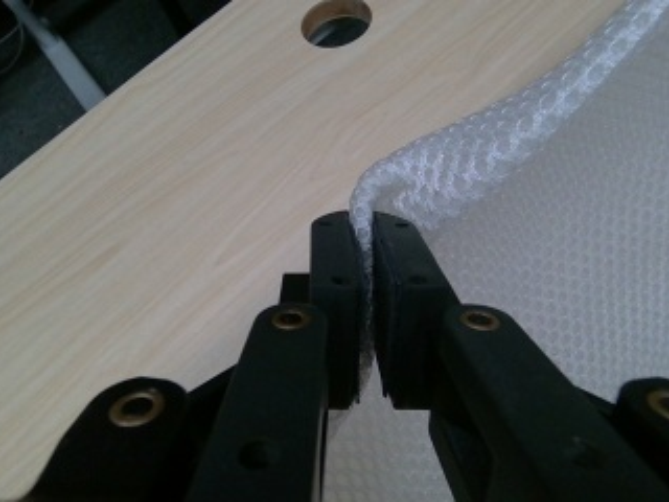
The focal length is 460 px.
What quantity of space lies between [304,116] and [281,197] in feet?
0.195

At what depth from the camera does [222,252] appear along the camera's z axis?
25.5 centimetres

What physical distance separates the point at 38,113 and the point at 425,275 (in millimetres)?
1511

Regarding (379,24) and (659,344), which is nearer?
(659,344)

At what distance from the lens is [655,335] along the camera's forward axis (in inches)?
7.67

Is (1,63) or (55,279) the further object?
(1,63)

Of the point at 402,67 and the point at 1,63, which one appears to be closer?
the point at 402,67

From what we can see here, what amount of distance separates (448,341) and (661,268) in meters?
0.175

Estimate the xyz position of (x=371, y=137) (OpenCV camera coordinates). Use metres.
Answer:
(0.022, -0.068, 0.270)

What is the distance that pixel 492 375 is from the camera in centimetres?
6.1

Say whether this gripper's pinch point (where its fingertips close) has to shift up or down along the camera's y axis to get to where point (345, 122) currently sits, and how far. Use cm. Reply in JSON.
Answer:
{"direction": "up", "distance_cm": 8.1}

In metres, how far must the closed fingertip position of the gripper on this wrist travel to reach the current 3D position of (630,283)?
0.146

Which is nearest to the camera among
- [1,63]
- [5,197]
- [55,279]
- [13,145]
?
[55,279]

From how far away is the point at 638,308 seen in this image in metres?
0.195

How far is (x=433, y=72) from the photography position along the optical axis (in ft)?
0.926

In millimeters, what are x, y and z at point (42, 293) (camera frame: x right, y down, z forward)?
(-173, 25, 265)

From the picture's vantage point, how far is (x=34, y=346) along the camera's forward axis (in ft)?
0.827

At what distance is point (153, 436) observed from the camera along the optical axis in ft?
0.180

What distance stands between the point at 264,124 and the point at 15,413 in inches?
8.45

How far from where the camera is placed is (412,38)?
297mm

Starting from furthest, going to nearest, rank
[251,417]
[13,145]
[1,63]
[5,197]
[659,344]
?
[1,63] → [13,145] → [5,197] → [659,344] → [251,417]

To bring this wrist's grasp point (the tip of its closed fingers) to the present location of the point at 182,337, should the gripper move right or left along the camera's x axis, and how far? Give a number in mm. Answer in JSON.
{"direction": "left", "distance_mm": 89}

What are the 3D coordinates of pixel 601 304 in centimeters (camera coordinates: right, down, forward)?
(11.4, 2.3, 19.5)

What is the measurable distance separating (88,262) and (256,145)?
0.403 feet

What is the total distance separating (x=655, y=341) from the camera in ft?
0.639

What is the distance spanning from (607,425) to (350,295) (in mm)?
43

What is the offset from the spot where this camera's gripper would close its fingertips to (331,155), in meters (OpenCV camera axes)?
(-0.010, -0.058, 0.158)
